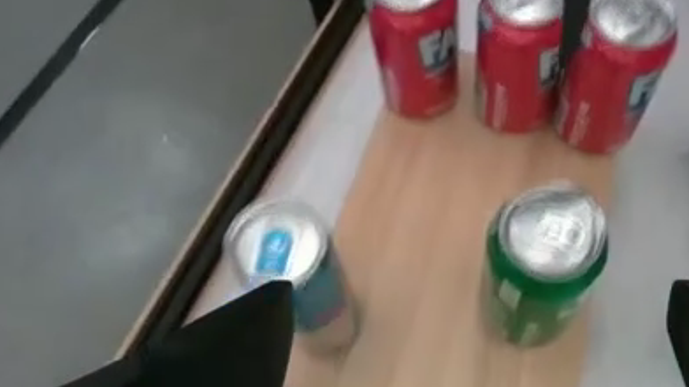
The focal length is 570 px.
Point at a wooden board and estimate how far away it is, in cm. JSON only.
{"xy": [427, 368], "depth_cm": 37.8}
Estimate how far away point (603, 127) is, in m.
0.410
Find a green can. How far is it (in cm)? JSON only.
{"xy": [549, 241], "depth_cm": 28.6}
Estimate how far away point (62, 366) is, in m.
1.233
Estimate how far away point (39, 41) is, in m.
1.664
